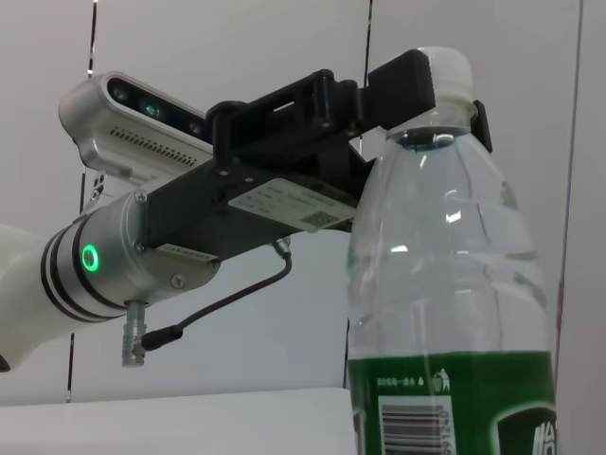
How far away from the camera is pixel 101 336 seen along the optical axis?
0.757 meters

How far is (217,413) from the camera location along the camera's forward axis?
71.0 centimetres

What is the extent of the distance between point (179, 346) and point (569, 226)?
1.711 ft

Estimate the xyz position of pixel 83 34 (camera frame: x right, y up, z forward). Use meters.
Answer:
(-0.284, 0.244, 0.729)

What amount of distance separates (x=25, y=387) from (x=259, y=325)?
31.1cm

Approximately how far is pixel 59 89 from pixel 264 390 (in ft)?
1.618

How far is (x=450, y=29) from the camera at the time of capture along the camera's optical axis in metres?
0.717

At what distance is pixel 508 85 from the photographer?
622mm

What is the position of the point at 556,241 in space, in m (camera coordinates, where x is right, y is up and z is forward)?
(0.236, -0.012, 0.553)

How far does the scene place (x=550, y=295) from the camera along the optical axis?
1.824 ft

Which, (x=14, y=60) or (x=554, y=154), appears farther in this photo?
(x=14, y=60)

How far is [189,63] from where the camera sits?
0.779m

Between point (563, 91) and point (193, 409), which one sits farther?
point (193, 409)

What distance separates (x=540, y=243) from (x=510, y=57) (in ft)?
0.674

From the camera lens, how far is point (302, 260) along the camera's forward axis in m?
0.860

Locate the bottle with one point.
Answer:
(445,285)

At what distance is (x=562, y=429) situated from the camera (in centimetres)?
53.6

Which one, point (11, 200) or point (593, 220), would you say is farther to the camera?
point (11, 200)
